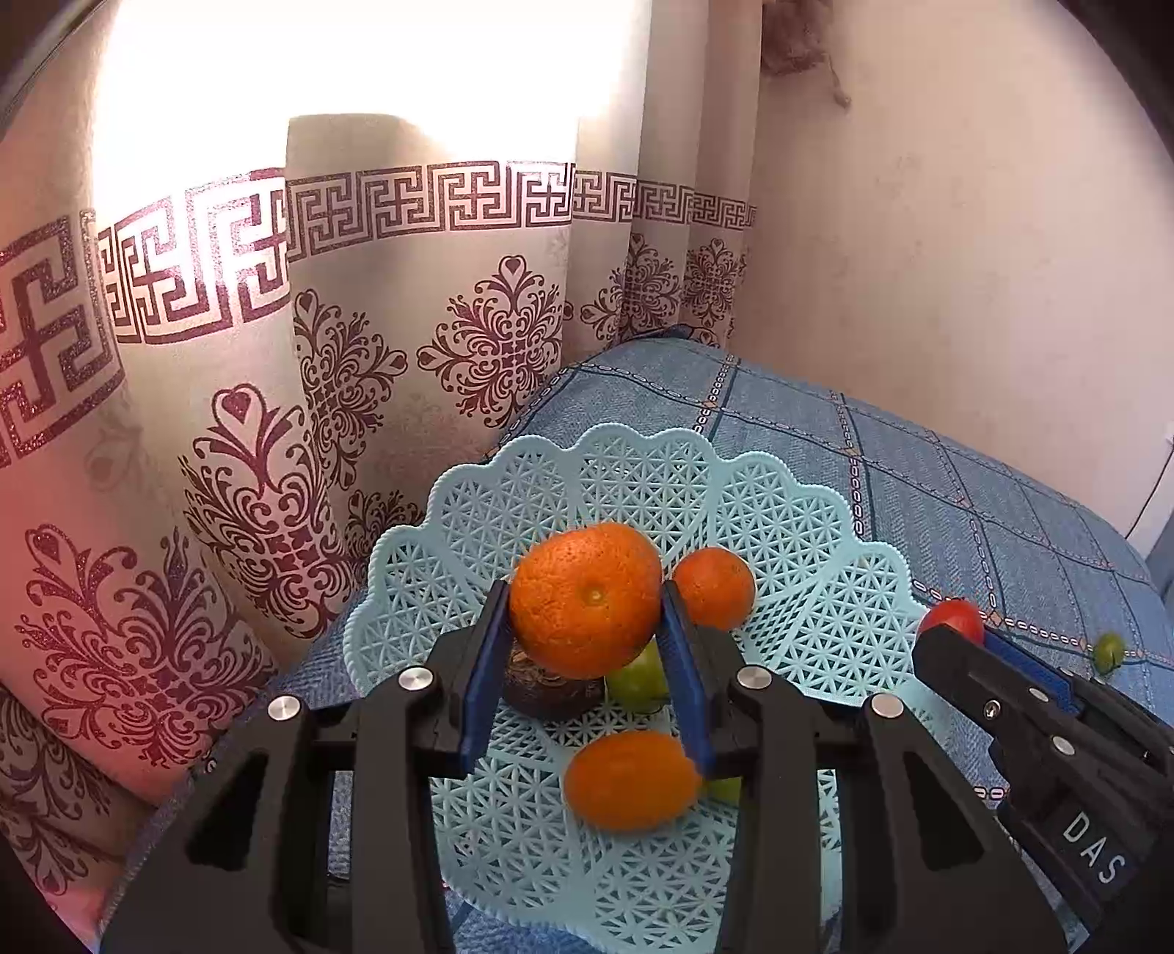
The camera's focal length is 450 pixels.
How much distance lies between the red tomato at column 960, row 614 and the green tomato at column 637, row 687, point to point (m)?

The direct distance between the red tomato at column 960, row 614 and the green tomato at column 637, row 687 works out to 0.112 meters.

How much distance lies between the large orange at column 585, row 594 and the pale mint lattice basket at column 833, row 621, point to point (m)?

The direct distance between the large orange at column 585, row 594 and the pale mint lattice basket at column 833, row 621 works out to 0.140 meters.

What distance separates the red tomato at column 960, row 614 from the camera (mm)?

The distance between the lens and the red tomato at column 960, row 614 is 98 millimeters.

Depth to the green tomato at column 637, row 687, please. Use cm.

The z-distance from the camera to the green tomato at column 637, row 687 is 14.6 centimeters.

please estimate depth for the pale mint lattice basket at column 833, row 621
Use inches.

The pale mint lattice basket at column 833, row 621 appears at a camera distance of 6.8 inches.

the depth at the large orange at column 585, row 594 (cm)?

Along the camera's viewing axis, the large orange at column 585, row 594 is 9.9 centimeters out.

